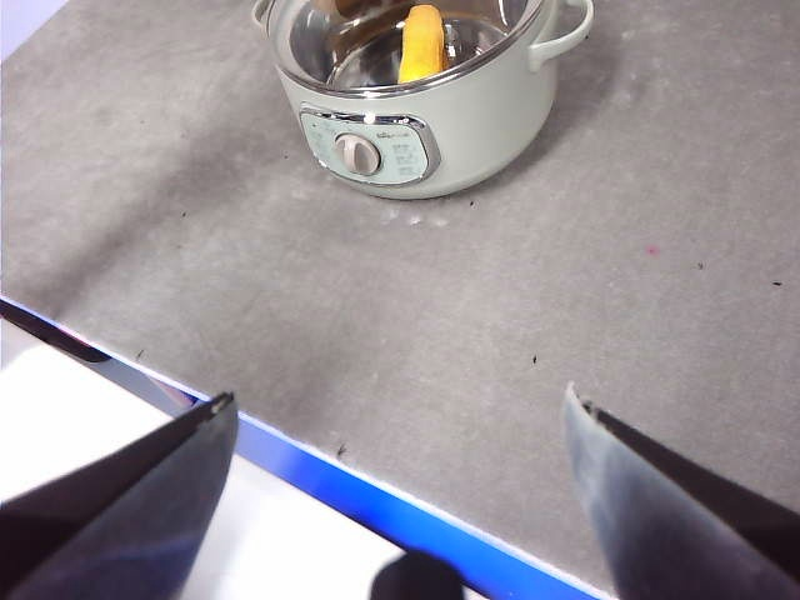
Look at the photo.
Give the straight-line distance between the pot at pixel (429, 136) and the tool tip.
Approximately 350 mm.
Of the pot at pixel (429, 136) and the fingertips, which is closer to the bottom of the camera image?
The fingertips.
